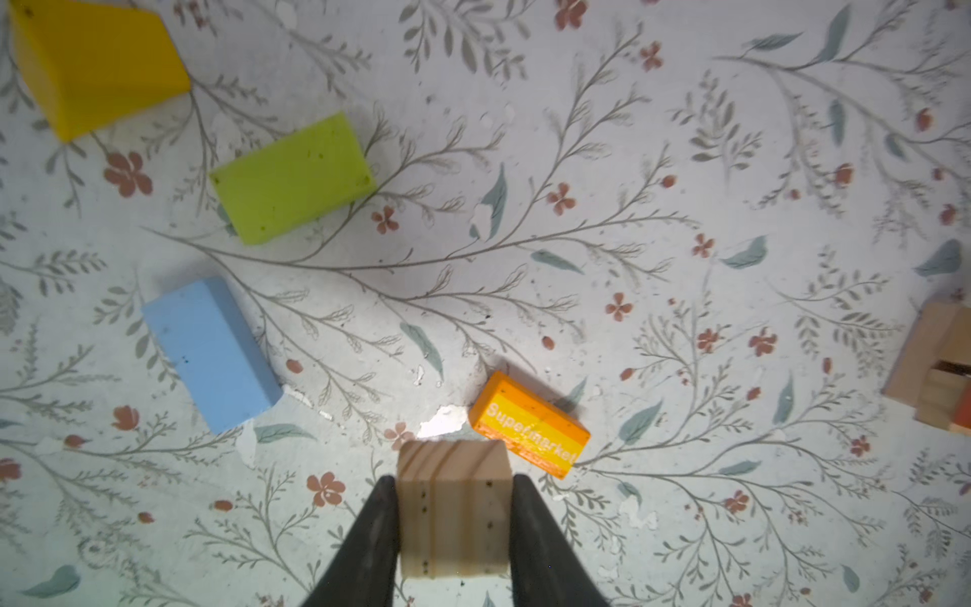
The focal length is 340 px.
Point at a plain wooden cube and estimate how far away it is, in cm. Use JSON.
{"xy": [452, 518], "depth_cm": 8.4}
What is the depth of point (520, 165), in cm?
16.5
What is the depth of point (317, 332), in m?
0.166
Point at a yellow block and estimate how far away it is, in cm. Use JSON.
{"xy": [95, 62], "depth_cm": 12.2}
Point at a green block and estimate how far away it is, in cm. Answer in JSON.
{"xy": [292, 176], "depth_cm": 14.1}
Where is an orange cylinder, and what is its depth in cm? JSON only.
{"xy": [529, 424], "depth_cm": 17.1}
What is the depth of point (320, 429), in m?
0.173
